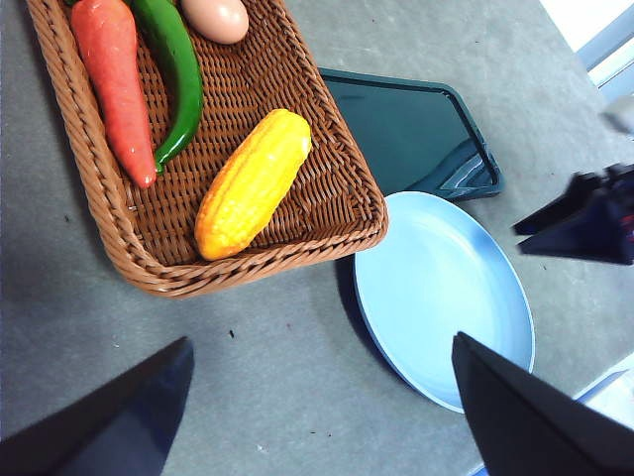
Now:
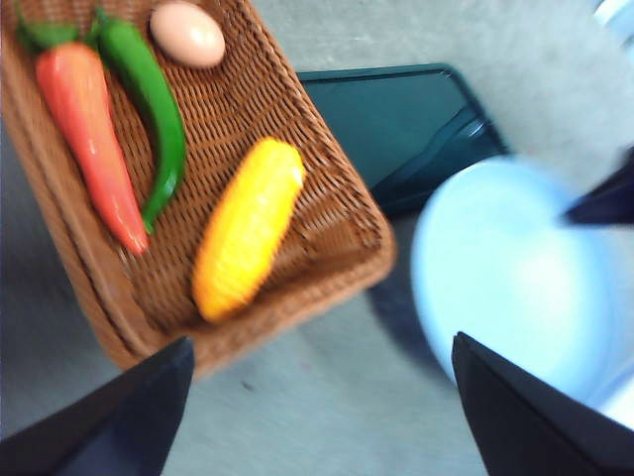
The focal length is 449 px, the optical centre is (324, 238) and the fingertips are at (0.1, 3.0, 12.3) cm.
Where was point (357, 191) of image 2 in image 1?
[359, 167]
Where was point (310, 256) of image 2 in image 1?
[307, 227]
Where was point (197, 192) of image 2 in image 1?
[207, 150]
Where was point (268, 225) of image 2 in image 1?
[274, 180]
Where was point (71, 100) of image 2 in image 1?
[103, 39]
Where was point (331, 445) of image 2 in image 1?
[305, 402]
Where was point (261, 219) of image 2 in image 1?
[268, 173]
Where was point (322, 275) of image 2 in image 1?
[319, 237]
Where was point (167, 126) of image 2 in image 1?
[188, 80]
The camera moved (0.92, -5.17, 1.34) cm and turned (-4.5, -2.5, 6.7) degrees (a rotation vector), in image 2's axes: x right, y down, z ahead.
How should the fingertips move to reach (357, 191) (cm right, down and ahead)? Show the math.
In image 1: (359, 167)
Lens distortion: small
Corrected for the turn = (359, 167) rotated by (4.5, 2.5, -6.7) degrees = (369, 125)
Parallax in y = 125 − 191 = -66 px
Pixels from centre = 125 − 238 = -113 px
Depth = (focal length × move down − pixels from centre × move ahead) ÷ parallax = (449 × (-5.17) − (-113) × 1.34) ÷ (-66) = (-2321.33 − (-151.42)) ÷ (-66) = -2169.91 ÷ (-66) = 32.9 cm
Right of the camera = (x − centre x) × depth ÷ focal length = (357 − 324) × 32.9 ÷ 449 = 2.4 cm
Down from the camera = (y − centre y) × depth ÷ focal length = (191 − 238) × 32.9 ÷ 449 = -3.4 cm
From the fingertips = (right, down, depth) − fingertips = (2.4, -3.4, 32.9) − (0.1, 3.0, 12.3) = (2.3, -6.4, 20.6) cm
Would the fingertips close on that exact spot? no
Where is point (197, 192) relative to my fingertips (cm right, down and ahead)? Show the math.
In image 1: (207, 150)
Lens distortion: small
Corrected for the turn = (207, 150) rotated by (4.5, 2.5, -6.7) degrees = (214, 127)
Parallax in y = 127 − 192 = -65 px
Pixels from centre = 127 − 238 = -111 px
Depth = (focal length × move down − pixels from centre × move ahead) ÷ parallax = (449 × (-5.17) − (-111) × 1.34) ÷ (-65) = (-2321.33 − (-148.74)) ÷ (-65) = -2172.59 ÷ (-65) = 33.4 cm
Right of the camera = (x − centre x) × depth ÷ focal length = (197 − 324) × 33.4 ÷ 449 = -9.4 cm
Down from the camera = (y − centre y) × depth ÷ focal length = (192 − 238) × 33.4 ÷ 449 = -3.4 cm
From the fingertips = (right, down, depth) − fingertips = (-9.4, -3.4, 33.4) − (0.1, 3.0, 12.3) = (-9.5, -6.4, 21.1) cm
Would the fingertips close on that exact spot? no
